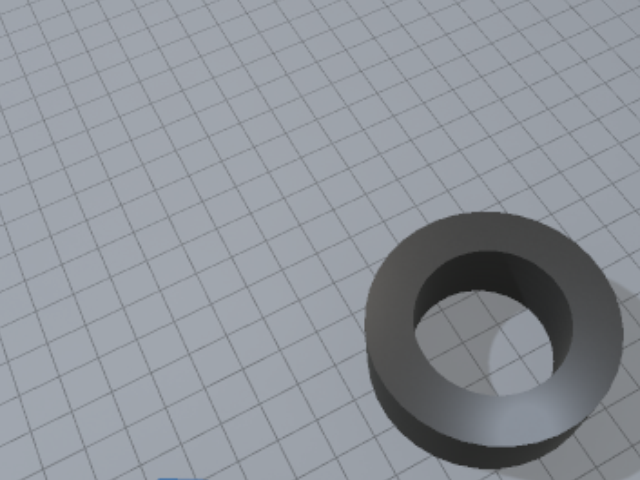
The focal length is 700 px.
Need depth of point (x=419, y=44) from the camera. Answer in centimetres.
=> 20.4 cm from the camera.
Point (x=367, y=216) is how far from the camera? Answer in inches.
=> Roughly 6.9 in.
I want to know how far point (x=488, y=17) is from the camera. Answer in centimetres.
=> It's 20.7 cm away.
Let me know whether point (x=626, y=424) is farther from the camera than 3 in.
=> yes
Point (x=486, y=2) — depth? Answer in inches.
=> I'd estimate 8.3 in.
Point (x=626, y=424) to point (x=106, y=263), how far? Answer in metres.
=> roughly 0.127 m
